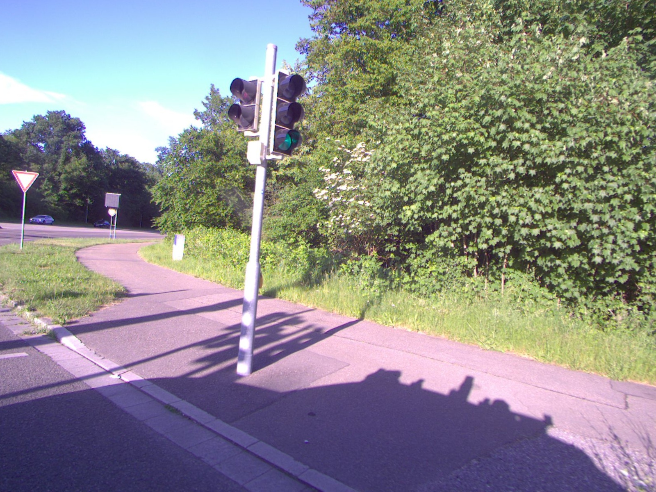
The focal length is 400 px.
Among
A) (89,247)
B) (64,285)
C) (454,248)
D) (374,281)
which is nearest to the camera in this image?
(64,285)

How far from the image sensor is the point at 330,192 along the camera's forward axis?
1431 centimetres

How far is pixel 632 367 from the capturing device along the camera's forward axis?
564 centimetres

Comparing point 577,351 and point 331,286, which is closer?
point 577,351

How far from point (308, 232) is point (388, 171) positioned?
633 centimetres

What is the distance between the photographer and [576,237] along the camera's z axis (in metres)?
7.23

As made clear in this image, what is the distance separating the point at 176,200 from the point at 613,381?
22.6m

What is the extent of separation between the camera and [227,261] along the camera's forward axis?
45.7 ft

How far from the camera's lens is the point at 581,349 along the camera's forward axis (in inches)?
238

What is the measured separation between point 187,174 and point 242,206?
16.3 ft

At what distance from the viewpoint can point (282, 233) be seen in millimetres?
14244

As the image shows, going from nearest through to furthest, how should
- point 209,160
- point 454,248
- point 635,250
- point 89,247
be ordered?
1. point 635,250
2. point 454,248
3. point 89,247
4. point 209,160

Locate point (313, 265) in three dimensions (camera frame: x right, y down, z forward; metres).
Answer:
(-0.46, 0.56, 12.37)

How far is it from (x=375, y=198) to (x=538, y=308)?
5128 millimetres

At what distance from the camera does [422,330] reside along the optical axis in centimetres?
724

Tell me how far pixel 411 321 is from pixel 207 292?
490 cm

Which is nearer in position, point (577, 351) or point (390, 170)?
point (577, 351)

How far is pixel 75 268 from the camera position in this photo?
1099 cm

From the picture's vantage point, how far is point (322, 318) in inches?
302

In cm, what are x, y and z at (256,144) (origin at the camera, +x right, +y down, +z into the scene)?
(-77, -104, 436)

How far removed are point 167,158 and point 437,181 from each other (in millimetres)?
20027

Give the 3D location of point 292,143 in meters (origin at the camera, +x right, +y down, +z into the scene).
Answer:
(-0.38, -1.05, 4.34)

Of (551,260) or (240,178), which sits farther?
(240,178)
